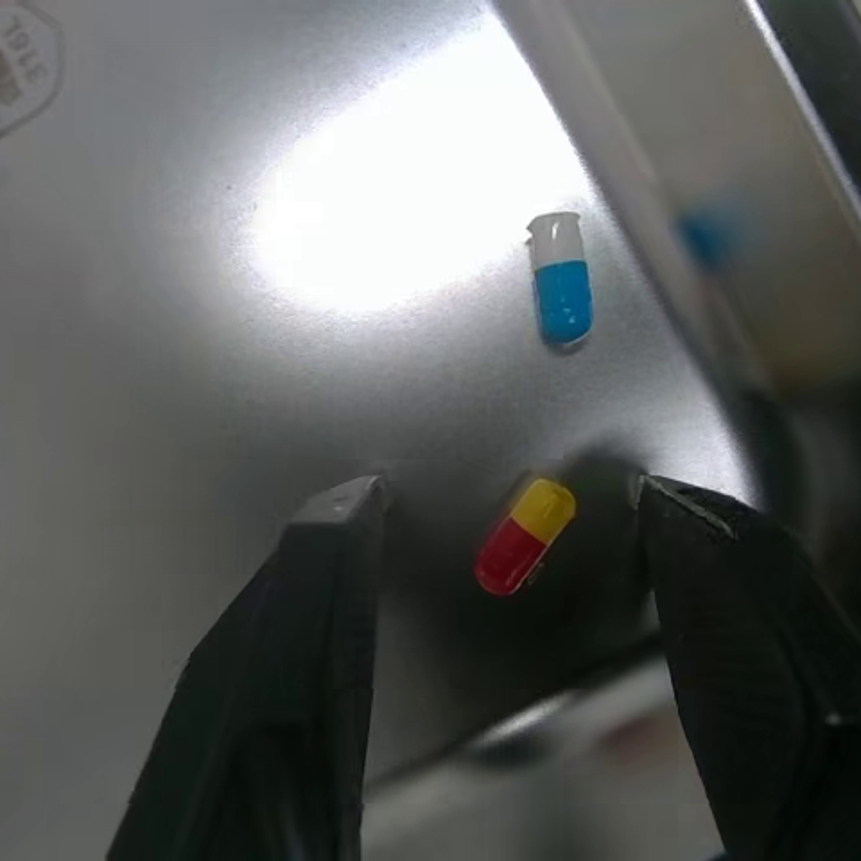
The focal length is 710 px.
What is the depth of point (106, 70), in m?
0.11
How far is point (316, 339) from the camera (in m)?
0.11
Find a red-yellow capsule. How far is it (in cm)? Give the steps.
Position in the image: (542, 512)
Opposite edges: (486, 586), (561, 486)
Size in pixels = sqrt((561 - 486)**2 + (586 - 486)**2) = 125 px
Real size ~ 1.8 cm
Depth = focal length * real size / size in pixels = 710 * 1.8 / 125 = 10.2 cm
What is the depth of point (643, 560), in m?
0.11
